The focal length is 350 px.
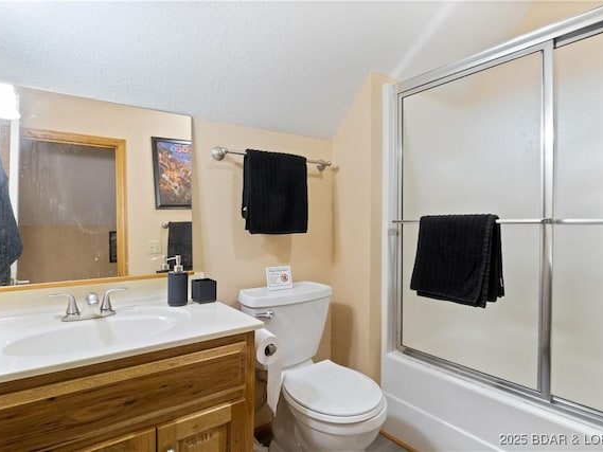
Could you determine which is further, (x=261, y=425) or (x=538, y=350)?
(x=261, y=425)

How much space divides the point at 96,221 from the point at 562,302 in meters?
2.28

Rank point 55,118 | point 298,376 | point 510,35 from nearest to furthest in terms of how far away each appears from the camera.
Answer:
point 55,118 < point 298,376 < point 510,35

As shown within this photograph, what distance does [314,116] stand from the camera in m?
1.93

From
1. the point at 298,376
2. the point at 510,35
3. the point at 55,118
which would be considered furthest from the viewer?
the point at 510,35

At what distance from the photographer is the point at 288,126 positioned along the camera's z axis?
191 centimetres

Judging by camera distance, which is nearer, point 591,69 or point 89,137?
point 89,137

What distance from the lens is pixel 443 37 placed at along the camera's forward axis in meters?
1.83

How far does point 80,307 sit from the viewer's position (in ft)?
4.44

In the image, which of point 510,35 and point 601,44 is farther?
point 510,35

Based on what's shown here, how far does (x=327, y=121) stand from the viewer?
1988 mm

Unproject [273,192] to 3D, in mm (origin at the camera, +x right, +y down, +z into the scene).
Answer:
(-137, -171, 1767)

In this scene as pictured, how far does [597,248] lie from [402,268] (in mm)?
986

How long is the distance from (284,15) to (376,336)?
163cm

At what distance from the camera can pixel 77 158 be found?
138 cm

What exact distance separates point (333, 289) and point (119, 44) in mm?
1574

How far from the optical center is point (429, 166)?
1977 mm

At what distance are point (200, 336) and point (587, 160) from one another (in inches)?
79.2

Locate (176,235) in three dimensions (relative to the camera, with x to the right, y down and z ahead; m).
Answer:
(-0.55, 0.04, 1.57)

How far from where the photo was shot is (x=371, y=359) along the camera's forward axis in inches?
75.7

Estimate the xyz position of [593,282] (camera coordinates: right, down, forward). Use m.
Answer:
(1.51, 0.29, 1.76)

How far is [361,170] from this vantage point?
1.93 meters

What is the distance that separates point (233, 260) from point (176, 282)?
1.27 feet
